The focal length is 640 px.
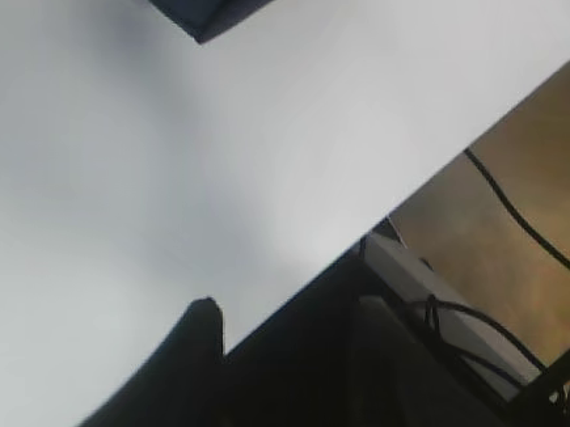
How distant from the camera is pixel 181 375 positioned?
0.090 metres

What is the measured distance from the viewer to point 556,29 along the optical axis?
37.4cm

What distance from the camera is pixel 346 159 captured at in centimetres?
33.6

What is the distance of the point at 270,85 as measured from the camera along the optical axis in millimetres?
313

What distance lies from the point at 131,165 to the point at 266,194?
0.224 ft

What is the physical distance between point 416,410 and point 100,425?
38 mm

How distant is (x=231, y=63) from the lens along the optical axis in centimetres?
30.4

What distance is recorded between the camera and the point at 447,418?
0.081 m

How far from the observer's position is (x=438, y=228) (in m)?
1.181

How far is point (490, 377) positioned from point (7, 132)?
0.489 metres

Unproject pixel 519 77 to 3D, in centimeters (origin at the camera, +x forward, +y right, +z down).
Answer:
(37.0, 13.5, -7.8)

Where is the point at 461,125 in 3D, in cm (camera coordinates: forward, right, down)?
(36.0, 9.9, -5.0)

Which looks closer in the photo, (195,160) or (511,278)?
(195,160)

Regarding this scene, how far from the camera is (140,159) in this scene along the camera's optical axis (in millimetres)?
295

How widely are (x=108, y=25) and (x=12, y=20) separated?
39 mm

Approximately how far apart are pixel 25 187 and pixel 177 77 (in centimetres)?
8.3

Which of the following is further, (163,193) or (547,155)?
(547,155)

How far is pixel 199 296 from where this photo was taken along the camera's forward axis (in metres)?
0.318

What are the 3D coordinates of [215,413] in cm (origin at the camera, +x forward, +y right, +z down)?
(10.8, -1.1, 3.3)

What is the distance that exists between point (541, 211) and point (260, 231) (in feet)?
3.614
